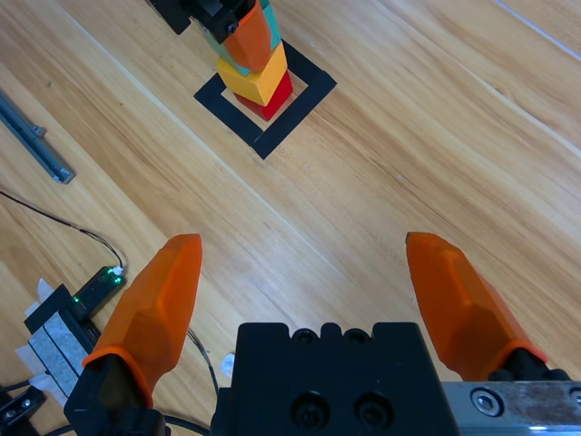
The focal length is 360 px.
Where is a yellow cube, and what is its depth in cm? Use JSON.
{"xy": [257, 86], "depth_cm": 27.4}
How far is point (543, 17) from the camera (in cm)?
32.1
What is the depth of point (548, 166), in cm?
30.6
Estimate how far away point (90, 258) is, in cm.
35.3
